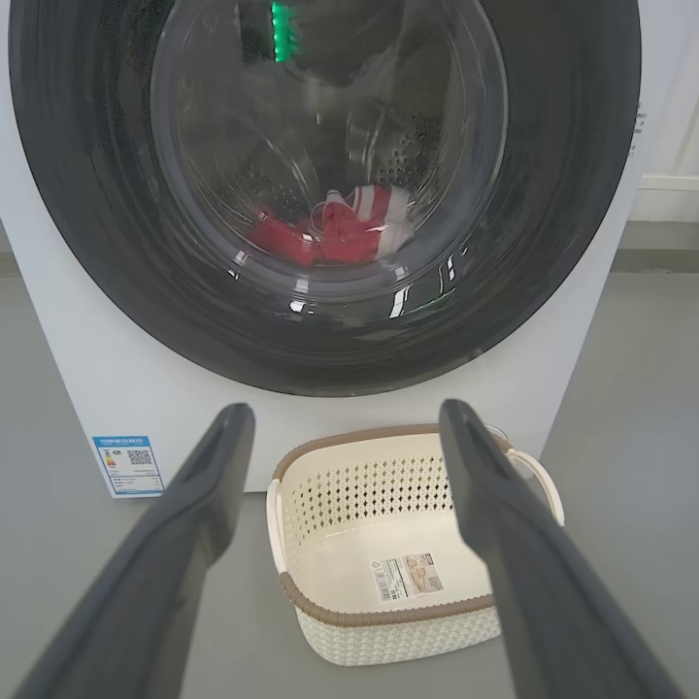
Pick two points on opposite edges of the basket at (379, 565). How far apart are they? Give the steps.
Physical size ≈ 23.6 cm
Endpoints: (351, 434), (401, 661)
Apparent size = √((401 - 351)² + (661 - 434)²) = 232 px
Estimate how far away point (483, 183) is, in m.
0.43
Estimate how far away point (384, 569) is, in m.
0.57
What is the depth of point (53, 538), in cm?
60.8
